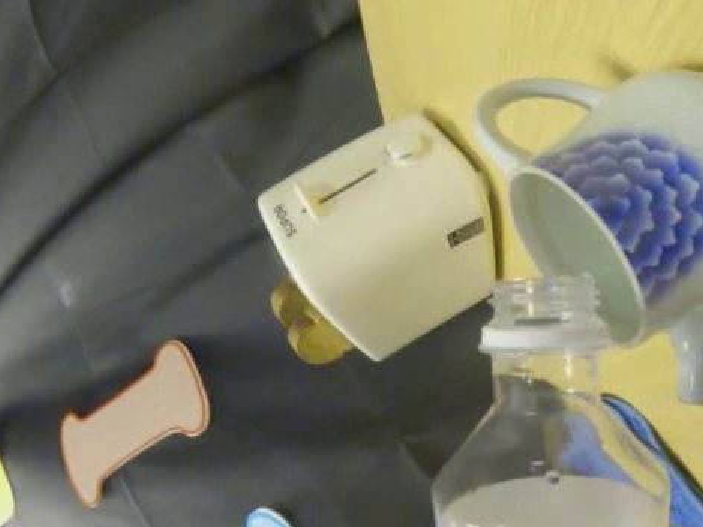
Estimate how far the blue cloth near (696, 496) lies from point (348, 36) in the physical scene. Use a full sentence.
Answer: The direct distance between point (348, 36) and the blue cloth near (696, 496) works out to 67.3 cm.
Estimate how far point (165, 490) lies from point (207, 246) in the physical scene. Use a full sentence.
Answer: The direct distance between point (207, 246) and point (165, 490) works out to 35.6 cm.
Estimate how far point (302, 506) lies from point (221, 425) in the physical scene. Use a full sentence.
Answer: The direct distance between point (221, 425) and point (302, 506) works out to 15.1 cm.
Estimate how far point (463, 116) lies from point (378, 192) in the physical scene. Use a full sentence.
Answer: The direct distance between point (378, 192) and point (463, 116) works out to 8.7 cm.
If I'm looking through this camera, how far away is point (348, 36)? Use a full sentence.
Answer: The distance between the lens and point (348, 36) is 54.2 cm.
